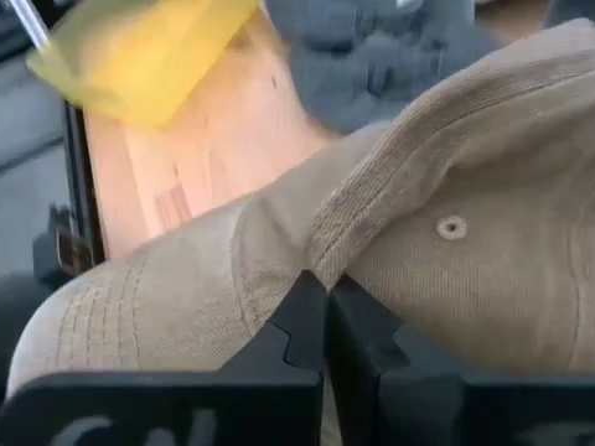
**Question:** What's the distance from my viewpoint to the spot at pixel (x=495, y=408)?
[A] 0.095 metres
[B] 0.058 metres
[C] 0.035 metres
**Answer:** [C] 0.035 metres

**Question:** Does the spot at pixel (x=207, y=274) or the spot at pixel (x=191, y=67) sit farther from the camera?
[A] the spot at pixel (x=207, y=274)
[B] the spot at pixel (x=191, y=67)
**Answer:** [B] the spot at pixel (x=191, y=67)

**Question:** between the spot at pixel (x=277, y=222) and the spot at pixel (x=253, y=39) which is further from camera
[A] the spot at pixel (x=277, y=222)
[B] the spot at pixel (x=253, y=39)
**Answer:** [B] the spot at pixel (x=253, y=39)

**Question:** Let me know whether the spot at pixel (x=237, y=392) is farther from the camera than 0.05 metres.
[A] No
[B] Yes
**Answer:** [A] No

